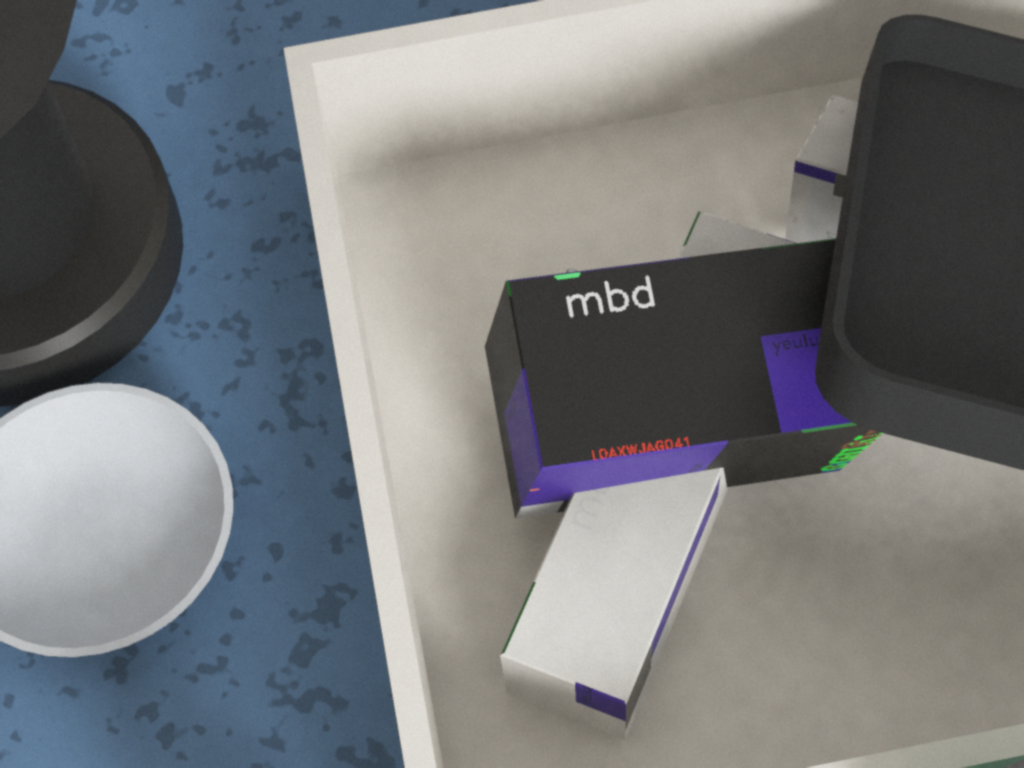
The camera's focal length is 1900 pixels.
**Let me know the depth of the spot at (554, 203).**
~73.1 centimetres

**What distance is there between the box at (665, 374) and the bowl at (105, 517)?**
~21.4 centimetres

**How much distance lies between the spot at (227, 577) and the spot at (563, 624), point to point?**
~13.1 centimetres

